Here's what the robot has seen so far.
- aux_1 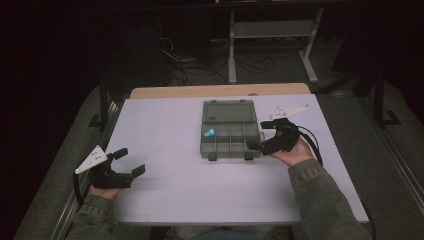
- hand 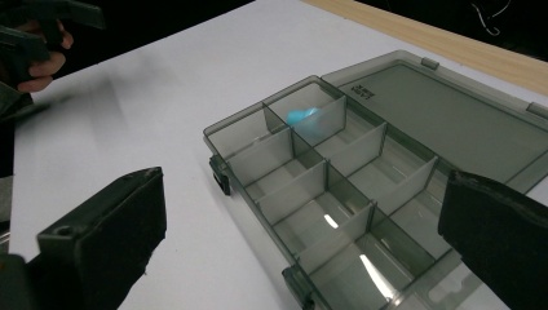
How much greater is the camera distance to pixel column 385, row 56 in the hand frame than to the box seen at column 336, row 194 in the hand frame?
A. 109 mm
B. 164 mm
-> A
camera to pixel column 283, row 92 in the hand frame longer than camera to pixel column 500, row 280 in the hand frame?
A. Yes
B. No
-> A
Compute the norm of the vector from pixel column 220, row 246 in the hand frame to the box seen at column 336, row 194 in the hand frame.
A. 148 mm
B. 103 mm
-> B
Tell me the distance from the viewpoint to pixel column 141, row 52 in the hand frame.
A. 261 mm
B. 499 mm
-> B
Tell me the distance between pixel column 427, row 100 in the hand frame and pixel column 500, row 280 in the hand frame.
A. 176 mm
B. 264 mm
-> B
